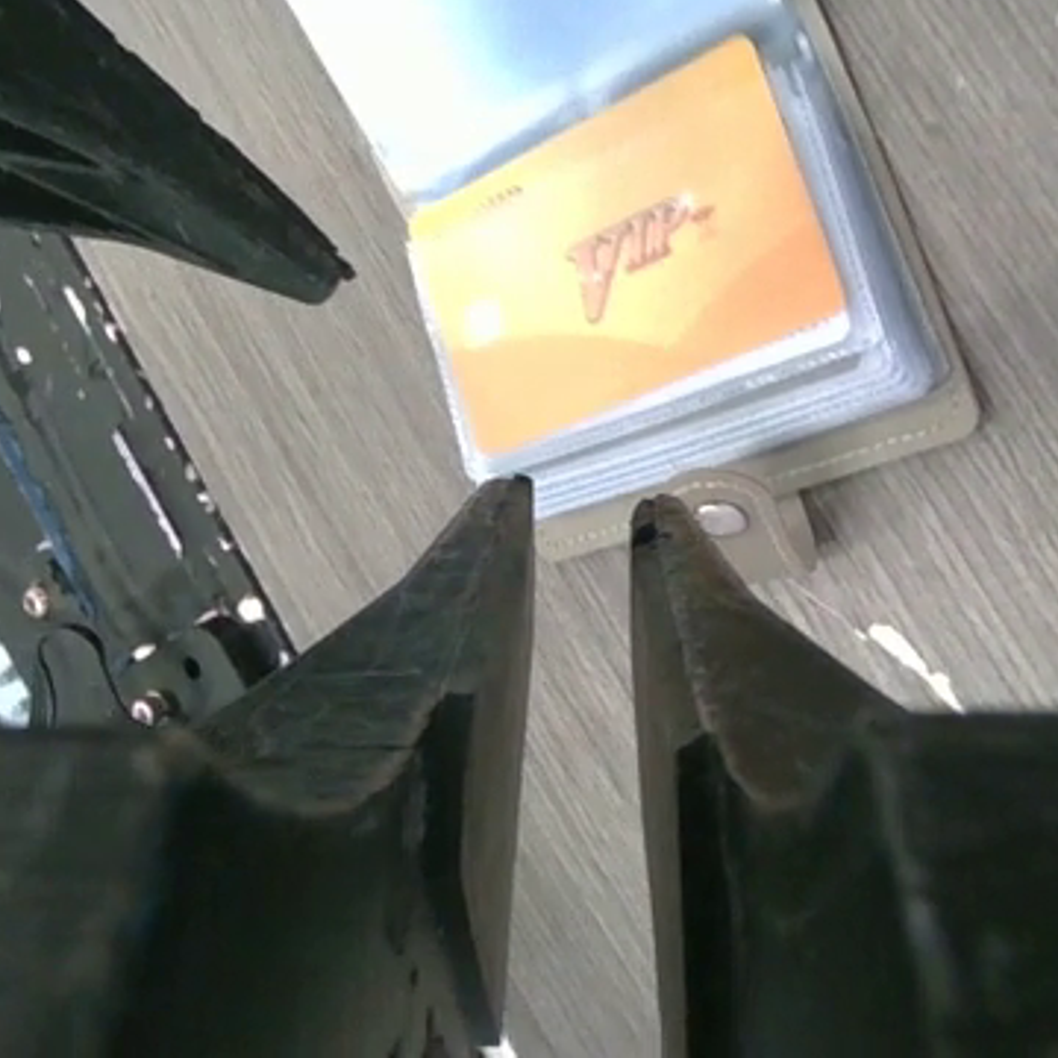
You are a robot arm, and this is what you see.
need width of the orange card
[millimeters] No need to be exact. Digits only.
53
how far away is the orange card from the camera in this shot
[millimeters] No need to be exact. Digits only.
244
